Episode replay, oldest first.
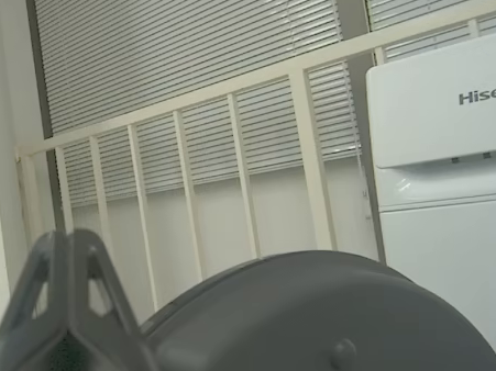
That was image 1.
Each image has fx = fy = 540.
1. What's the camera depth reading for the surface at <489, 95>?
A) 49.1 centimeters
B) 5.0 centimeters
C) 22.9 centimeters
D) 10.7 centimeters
A) 49.1 centimeters
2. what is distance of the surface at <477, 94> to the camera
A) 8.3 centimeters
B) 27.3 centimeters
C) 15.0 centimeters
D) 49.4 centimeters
D) 49.4 centimeters
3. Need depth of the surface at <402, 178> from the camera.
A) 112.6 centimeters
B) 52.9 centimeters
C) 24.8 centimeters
B) 52.9 centimeters
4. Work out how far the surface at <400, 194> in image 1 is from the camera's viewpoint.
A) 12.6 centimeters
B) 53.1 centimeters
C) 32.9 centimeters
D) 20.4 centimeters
B) 53.1 centimeters
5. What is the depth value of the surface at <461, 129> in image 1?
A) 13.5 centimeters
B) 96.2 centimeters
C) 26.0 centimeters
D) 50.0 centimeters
D) 50.0 centimeters
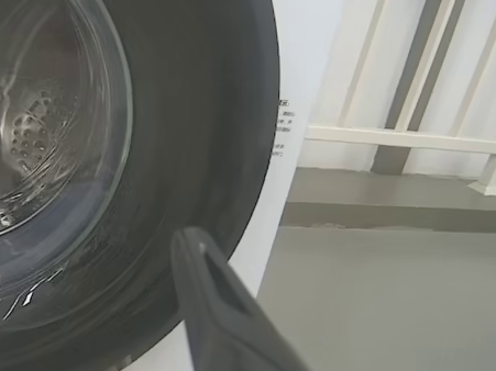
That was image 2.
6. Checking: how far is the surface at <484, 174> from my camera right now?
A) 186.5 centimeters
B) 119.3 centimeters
A) 186.5 centimeters
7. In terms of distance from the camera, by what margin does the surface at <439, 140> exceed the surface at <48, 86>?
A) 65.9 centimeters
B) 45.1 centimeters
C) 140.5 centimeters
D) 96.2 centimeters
C) 140.5 centimeters
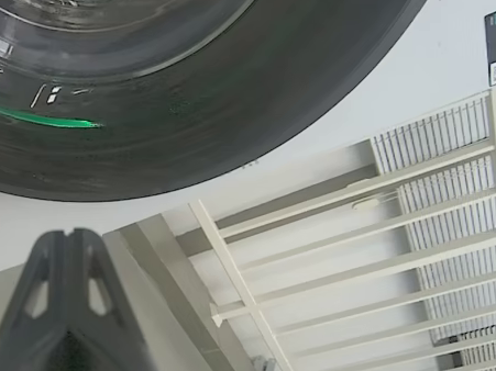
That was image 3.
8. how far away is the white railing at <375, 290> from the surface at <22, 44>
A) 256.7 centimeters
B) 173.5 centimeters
B) 173.5 centimeters
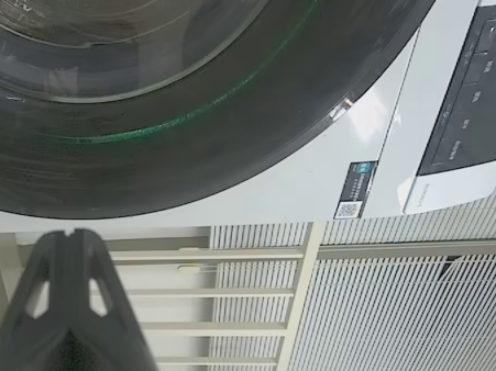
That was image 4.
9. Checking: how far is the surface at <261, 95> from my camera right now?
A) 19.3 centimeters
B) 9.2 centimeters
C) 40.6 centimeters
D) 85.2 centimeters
C) 40.6 centimeters
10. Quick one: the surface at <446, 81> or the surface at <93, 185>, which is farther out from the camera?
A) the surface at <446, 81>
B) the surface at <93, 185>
A) the surface at <446, 81>
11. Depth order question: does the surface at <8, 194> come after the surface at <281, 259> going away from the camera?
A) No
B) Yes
A) No
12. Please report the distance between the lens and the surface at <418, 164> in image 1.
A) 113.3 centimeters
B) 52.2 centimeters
B) 52.2 centimeters
